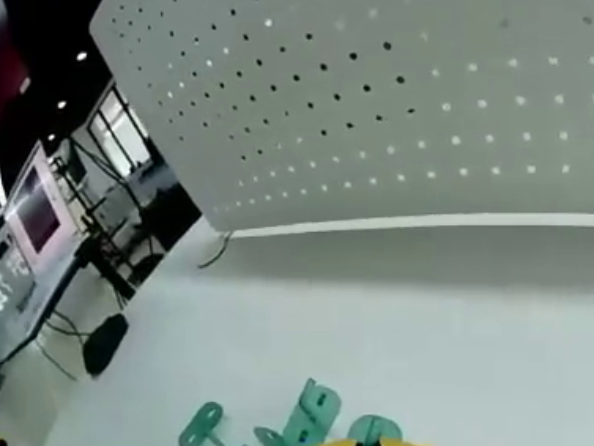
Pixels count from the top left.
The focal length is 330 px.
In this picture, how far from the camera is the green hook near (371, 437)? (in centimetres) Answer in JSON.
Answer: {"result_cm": 10.0}
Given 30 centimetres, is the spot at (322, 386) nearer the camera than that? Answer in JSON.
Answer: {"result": true}
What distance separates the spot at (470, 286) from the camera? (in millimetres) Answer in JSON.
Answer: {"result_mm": 196}
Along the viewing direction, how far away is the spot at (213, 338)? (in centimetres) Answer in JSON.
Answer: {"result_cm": 29.6}
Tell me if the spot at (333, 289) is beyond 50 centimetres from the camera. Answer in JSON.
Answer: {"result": false}
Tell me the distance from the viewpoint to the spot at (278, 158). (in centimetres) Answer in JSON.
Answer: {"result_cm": 31.4}
